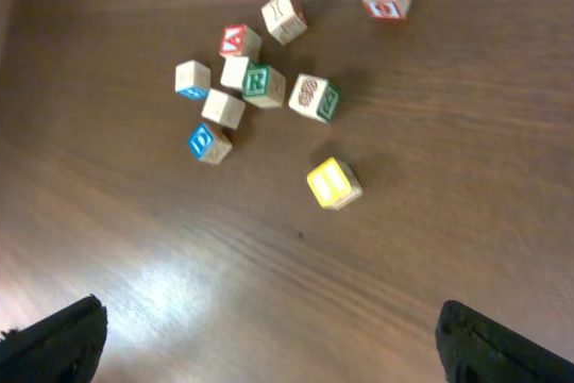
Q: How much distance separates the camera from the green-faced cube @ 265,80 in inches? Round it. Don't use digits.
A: thirteen inches
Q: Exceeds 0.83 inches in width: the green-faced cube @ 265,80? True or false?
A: true
